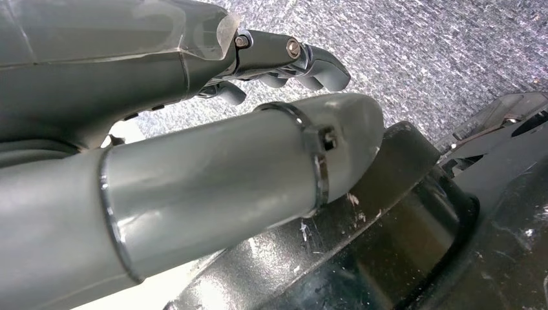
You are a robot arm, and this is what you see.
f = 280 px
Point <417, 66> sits 254 millimeters from the camera.
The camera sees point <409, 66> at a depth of 257 millimeters.
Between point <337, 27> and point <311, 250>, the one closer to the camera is point <311, 250>.
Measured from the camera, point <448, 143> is 250 millimeters away.
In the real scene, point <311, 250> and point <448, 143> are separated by 253 millimeters, point to point.
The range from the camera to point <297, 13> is 296 millimeters.
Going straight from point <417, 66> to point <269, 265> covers 264 millimeters.
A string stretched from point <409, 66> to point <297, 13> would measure 128 millimeters.
